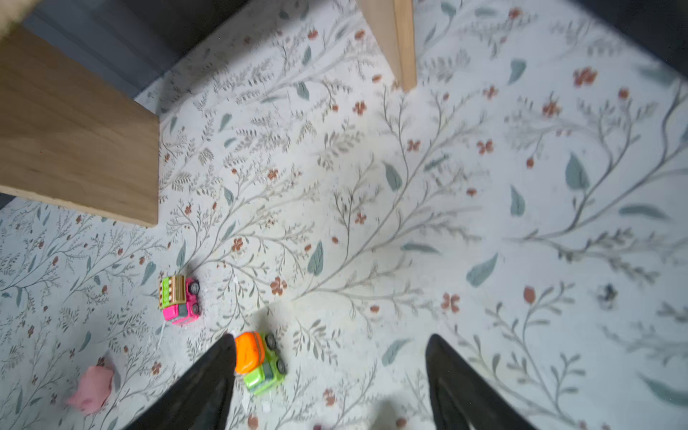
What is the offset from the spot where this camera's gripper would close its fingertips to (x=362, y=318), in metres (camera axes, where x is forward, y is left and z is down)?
(0.122, -0.029, 0.041)

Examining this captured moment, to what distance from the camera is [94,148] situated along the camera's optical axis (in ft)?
0.99

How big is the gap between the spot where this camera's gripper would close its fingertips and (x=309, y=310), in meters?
0.15

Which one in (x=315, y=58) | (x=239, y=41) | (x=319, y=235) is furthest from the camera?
(x=239, y=41)

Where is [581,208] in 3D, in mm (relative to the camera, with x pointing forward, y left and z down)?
(181, -189, 0)

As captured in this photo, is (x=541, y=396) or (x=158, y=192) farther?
(x=158, y=192)

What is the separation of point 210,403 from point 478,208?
0.22m

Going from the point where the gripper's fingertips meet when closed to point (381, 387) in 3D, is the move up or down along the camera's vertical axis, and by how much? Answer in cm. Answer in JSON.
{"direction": "down", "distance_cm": 8.6}

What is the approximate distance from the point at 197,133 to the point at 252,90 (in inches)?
4.29

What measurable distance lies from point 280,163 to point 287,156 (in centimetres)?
1.2

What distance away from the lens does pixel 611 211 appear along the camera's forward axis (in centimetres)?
17.5

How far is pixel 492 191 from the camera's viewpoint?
20.6 centimetres

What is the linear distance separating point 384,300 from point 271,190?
17.4cm

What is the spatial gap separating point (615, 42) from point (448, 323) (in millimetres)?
262

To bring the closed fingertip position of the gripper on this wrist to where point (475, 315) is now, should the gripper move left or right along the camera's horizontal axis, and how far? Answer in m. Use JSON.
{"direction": "right", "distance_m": 0.113}

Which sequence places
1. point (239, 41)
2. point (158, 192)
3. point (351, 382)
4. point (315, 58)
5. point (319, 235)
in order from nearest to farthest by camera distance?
1. point (351, 382)
2. point (319, 235)
3. point (315, 58)
4. point (158, 192)
5. point (239, 41)

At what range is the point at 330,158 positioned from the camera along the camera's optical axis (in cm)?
27.6

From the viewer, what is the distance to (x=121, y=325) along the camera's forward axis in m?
0.32

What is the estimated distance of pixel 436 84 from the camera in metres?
0.25

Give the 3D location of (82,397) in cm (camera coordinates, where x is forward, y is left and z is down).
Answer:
(27.7, 28.6, 20.5)

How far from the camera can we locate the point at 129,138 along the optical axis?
0.35m

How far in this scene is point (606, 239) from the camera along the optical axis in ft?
0.56

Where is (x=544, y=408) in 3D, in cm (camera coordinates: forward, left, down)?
(16.0, -14.2, 12.4)

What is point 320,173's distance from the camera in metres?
0.28

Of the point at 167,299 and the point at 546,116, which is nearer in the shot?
the point at 546,116

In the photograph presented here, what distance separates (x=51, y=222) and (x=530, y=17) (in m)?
0.79
